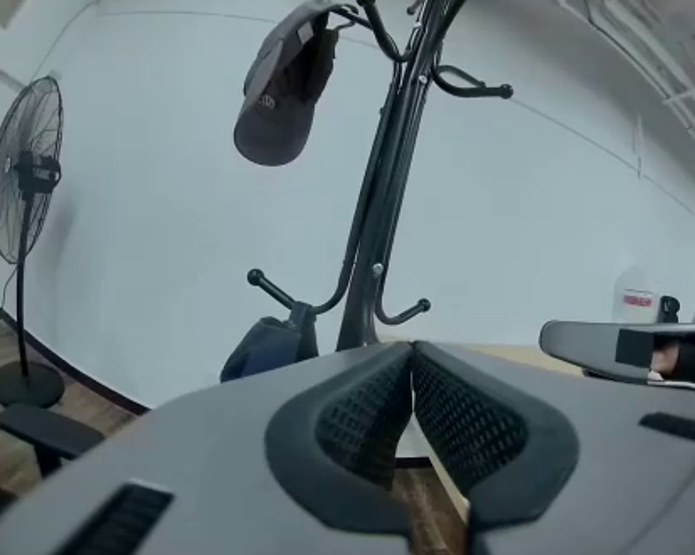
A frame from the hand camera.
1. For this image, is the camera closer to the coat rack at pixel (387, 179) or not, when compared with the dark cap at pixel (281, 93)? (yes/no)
Yes
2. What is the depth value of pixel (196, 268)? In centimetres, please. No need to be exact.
117 centimetres or so.
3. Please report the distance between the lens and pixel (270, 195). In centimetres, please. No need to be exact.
Its depth is about 112 centimetres.
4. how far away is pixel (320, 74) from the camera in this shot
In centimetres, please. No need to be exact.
Somewhere near 36 centimetres.
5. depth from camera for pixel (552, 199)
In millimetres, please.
Close to 1141 millimetres.
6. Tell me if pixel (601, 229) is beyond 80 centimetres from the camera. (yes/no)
Yes
